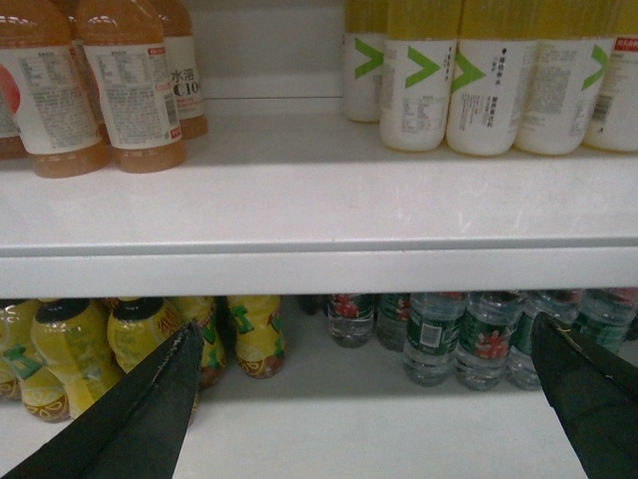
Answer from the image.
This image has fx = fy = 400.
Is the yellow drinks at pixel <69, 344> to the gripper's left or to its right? left
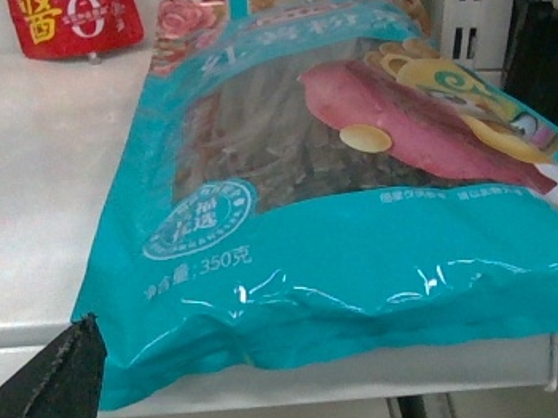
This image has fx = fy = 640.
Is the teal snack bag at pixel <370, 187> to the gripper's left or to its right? right
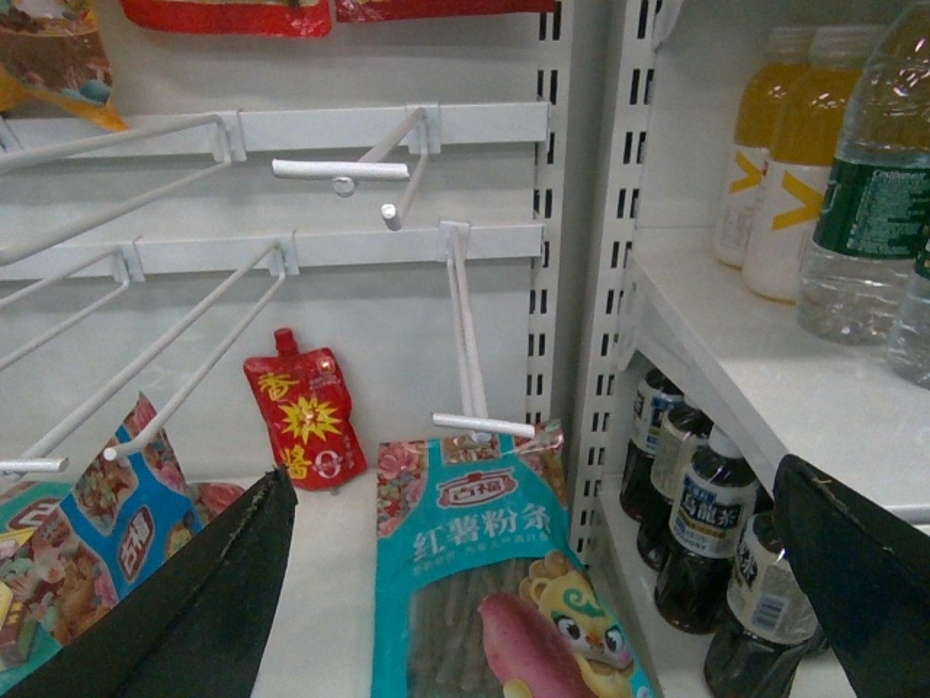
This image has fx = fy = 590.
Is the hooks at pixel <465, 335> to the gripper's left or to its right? left
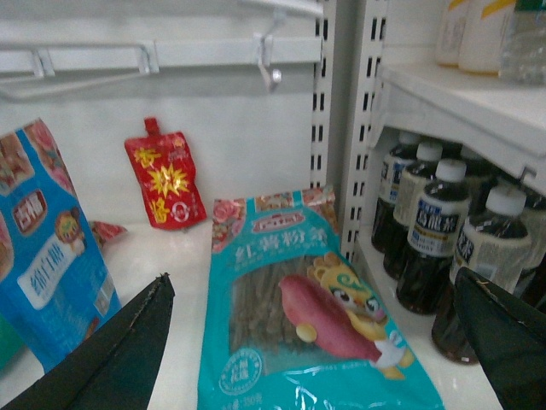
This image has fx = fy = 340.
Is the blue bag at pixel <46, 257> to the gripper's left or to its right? left
